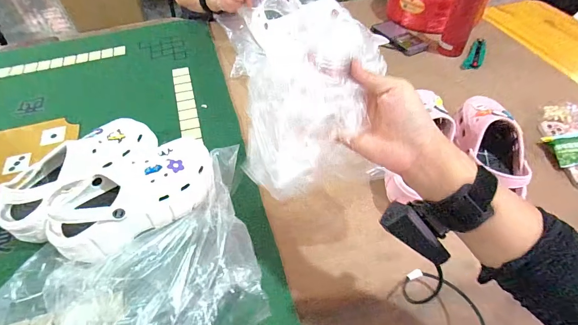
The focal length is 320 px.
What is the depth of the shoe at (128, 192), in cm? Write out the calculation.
Edge pixels: (47, 240), (212, 160)
Real span across the line of sight ≈ 28.8 cm
Span in pixels = √((212 − 47)² + (240 − 160)²) = 183 px
Depth = focal length × real span / span in pixels = 320 × 28.8 / 183 = 50.4 cm
